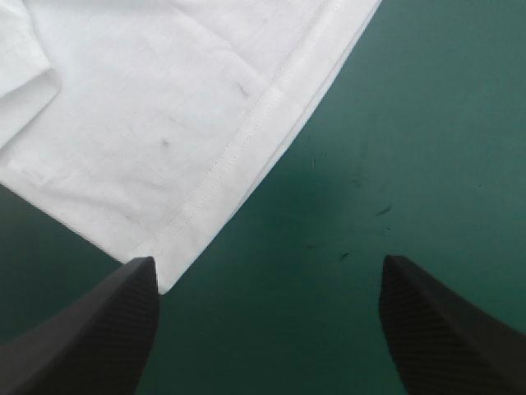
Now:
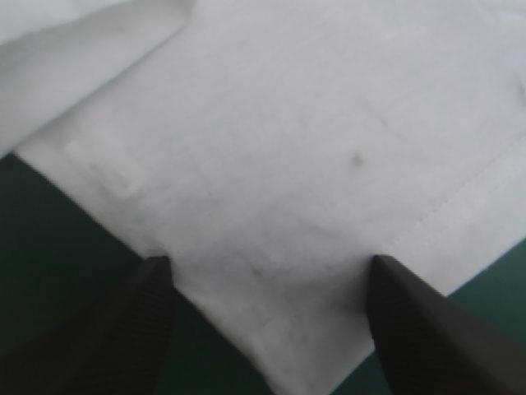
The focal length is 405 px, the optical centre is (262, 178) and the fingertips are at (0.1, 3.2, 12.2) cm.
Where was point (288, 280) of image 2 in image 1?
[146, 219]
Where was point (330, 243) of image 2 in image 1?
[165, 192]
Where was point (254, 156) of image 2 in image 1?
[109, 152]
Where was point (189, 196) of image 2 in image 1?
[79, 180]
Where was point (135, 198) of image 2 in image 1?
[48, 185]
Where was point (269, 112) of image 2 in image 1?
[112, 126]
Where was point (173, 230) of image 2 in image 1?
[74, 200]
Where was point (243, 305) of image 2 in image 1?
[123, 237]
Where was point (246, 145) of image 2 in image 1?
[104, 146]
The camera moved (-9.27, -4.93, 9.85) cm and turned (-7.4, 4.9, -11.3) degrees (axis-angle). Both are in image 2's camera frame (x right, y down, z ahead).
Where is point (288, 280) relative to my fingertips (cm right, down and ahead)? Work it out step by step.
In image 1: (146, 219)
Lens distortion: small
With the camera's turn undone = (146, 219) rotated by (7.4, -4.9, 11.3) degrees = (107, 140)
Parallax in x = 107 - 288 = -181 px
Pixels from centre = 107 - 262 = -155 px
Depth = (focal length * move right - pixels from centre * move ahead) / parallax = (405 * (-9.27) - (-155) * 9.85) / (-181) = (-3754.35 - (-1526.75)) / (-181) = -2227.6 / (-181) = 12.3 cm
Right of the camera = (x - centre x) * depth / focal length = (288 - 262) * 12.3 / 405 = 0.8 cm
Down from the camera = (y - centre y) * depth / focal length = (280 - 178) * 12.3 / 405 = 3.1 cm
Offset = (right, down, depth) - fingertips = (0.8, 3.1, 12.3) - (0.1, 3.2, 12.2) = (0.7, -0.1, 0.1) cm
Between the fingers? yes
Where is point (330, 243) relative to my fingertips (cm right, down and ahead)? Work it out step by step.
In image 1: (165, 192)
Lens distortion: small
With the camera's turn undone = (165, 192) rotated by (7.4, -4.9, 11.3) degrees = (131, 116)
Parallax in x = 131 - 330 = -199 px
Pixels from centre = 131 - 262 = -131 px
Depth = (focal length * move right - pixels from centre * move ahead) / parallax = (405 * (-9.27) - (-131) * 9.85) / (-199) = (-3754.35 - (-1290.35)) / (-199) = -2464 / (-199) = 12.4 cm
Right of the camera = (x - centre x) * depth / focal length = (330 - 262) * 12.4 / 405 = 2.1 cm
Down from the camera = (y - centre y) * depth / focal length = (243 - 178) * 12.4 / 405 = 2.0 cm
Offset = (right, down, depth) - fingertips = (2.1, 2.0, 12.4) - (0.1, 3.2, 12.2) = (2.0, -1.2, 0.2) cm
Between the fingers? maybe
